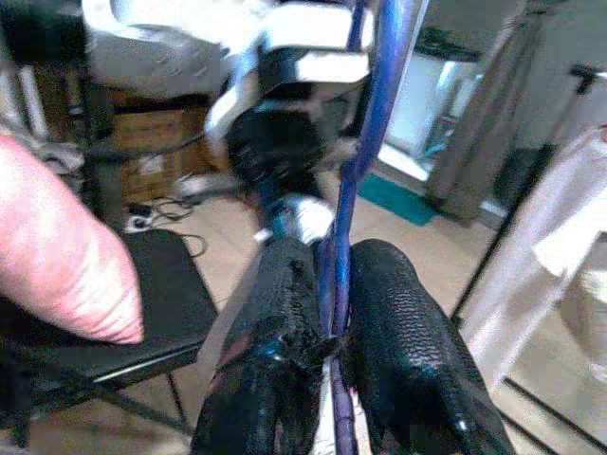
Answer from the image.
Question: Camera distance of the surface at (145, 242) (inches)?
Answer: 35 inches

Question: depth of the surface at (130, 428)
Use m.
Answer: 0.87 metres

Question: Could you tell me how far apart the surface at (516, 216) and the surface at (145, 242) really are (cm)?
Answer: 88 centimetres

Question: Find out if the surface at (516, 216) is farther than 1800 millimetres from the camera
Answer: No

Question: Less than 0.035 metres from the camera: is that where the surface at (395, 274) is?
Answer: No

